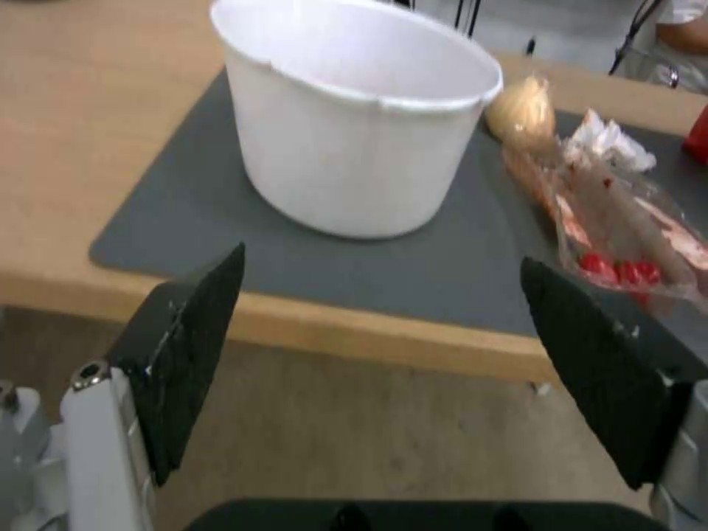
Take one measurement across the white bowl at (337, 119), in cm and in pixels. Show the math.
Physical size: about 18.1 cm
Edge pixels: (235, 119), (478, 119)
Size in pixels = 478 - 235 = 243 px
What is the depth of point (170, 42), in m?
0.490
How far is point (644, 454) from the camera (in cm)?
7.5
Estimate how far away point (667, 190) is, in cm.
43.6
